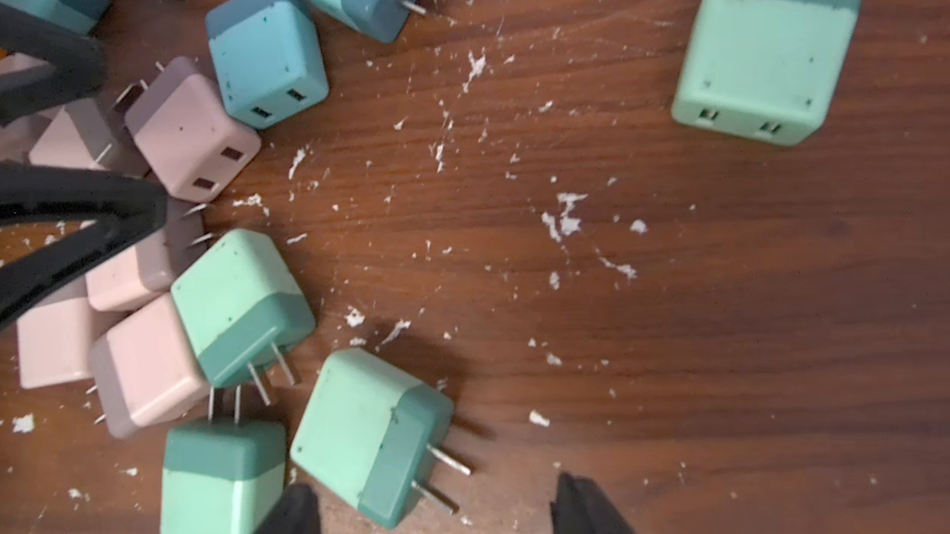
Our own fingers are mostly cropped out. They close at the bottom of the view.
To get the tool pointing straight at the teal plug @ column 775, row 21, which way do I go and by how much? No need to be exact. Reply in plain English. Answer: Correction is 11 cm to the right and 7 cm up.
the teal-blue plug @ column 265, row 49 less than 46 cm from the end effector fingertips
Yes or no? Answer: Yes
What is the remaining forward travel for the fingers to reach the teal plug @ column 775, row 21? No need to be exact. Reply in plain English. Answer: 11 cm forward.
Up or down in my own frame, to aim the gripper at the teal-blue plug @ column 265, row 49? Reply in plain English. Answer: In the tool frame, pointing straight at the teal-blue plug @ column 265, row 49 requires the gripper to move up.
